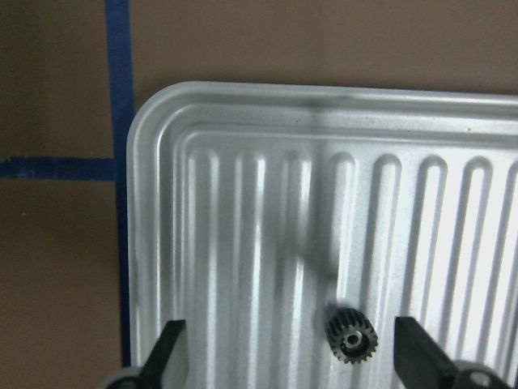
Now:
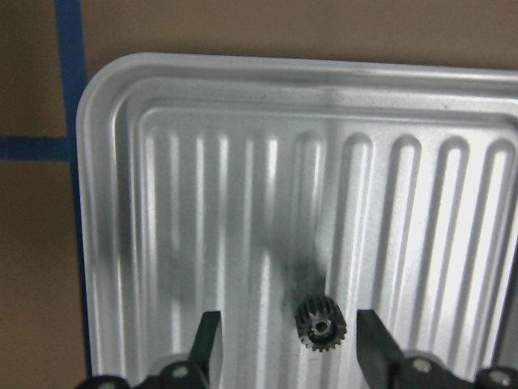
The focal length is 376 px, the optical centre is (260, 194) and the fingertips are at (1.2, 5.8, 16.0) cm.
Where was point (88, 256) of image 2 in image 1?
[132, 271]
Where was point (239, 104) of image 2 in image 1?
[276, 127]
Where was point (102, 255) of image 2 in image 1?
[145, 270]
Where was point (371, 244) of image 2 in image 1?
[400, 259]
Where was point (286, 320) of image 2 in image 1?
[317, 333]
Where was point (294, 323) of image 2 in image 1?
[325, 336]
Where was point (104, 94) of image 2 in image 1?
[152, 118]
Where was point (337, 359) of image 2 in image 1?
[366, 372]
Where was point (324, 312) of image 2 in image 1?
[356, 325]
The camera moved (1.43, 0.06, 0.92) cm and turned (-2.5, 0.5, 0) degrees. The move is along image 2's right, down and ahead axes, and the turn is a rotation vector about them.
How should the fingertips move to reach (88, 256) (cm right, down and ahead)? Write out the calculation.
In image 1: (132, 271)
Lens distortion: small
With the camera's turn undone = (132, 271) rotated by (2.5, -0.5, 0) degrees = (129, 254)
Disparity in x = 129 - 88 = 41 px
Pixels from centre = 129 - 260 = -131 px
Depth = (focal length · move right - pixels from centre · move ahead) / disparity = (376 · 1.43 - (-131) · 0.92) / 41 = (537.68 - (-120.52)) / 41 = 658.2 / 41 = 16.1 cm
Right of the camera = (x - centre x) · depth / focal length = (88 - 260) · 16.1 / 376 = -7.4 cm
Down from the camera = (y - centre y) · depth / focal length = (256 - 194) · 16.1 / 376 = 2.7 cm
Offset = (right, down, depth) - fingertips = (-7.4, 2.7, 16.1) - (1.2, 5.8, 16.0) = (-8.6, -3.1, 0.1) cm
Between the fingers? no
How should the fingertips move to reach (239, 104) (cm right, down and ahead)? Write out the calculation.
In image 1: (276, 127)
Lens distortion: small
With the camera's turn undone = (276, 127) rotated by (2.5, -0.5, 0) degrees = (273, 110)
Disparity in x = 273 - 239 = 34 px
Pixels from centre = 273 - 260 = 13 px
Depth = (focal length · move right - pixels from centre · move ahead) / disparity = (376 · 1.43 - 13 · 0.92) / 34 = (537.68 - 11.96) / 34 = 525.72 / 34 = 15.5 cm
Right of the camera = (x - centre x) · depth / focal length = (239 - 260) · 15.5 / 376 = -0.9 cm
Down from the camera = (y - centre y) · depth / focal length = (104 - 194) · 15.5 / 376 = -3.7 cm
Offset = (right, down, depth) - fingertips = (-0.9, -3.7, 15.5) - (1.2, 5.8, 16.0) = (-2.1, -9.5, -0.5) cm
Between the fingers? no
